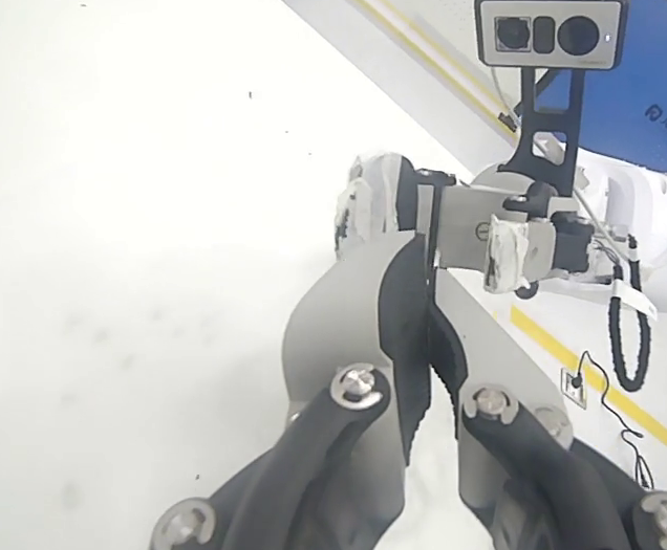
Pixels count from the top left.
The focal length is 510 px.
### I want to know how far the point at (3,172) is from the camera. Report lengths in feet.
1.0

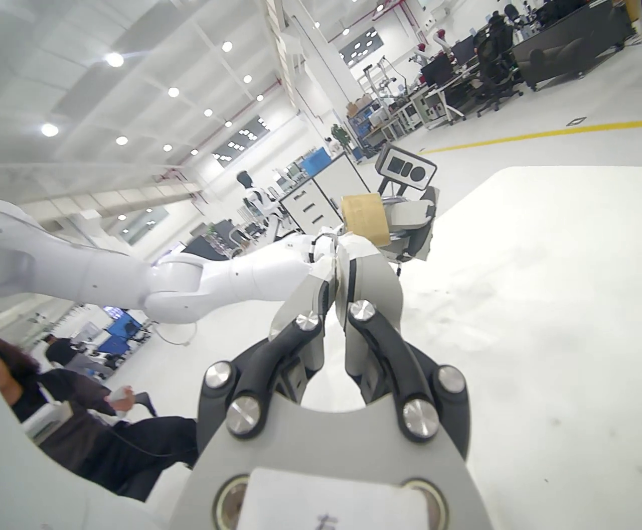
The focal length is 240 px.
### I want to know how far the point at (551,375) is from the camera. Report lengths in feet.
0.7

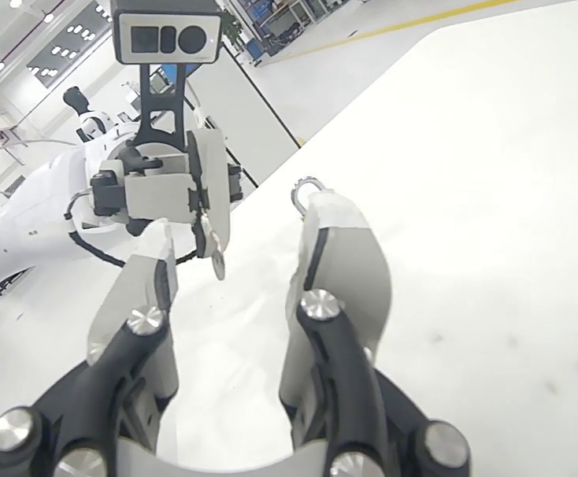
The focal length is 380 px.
### I want to know how far the point at (105,80) is from the camera. Report lengths in feet.
17.8

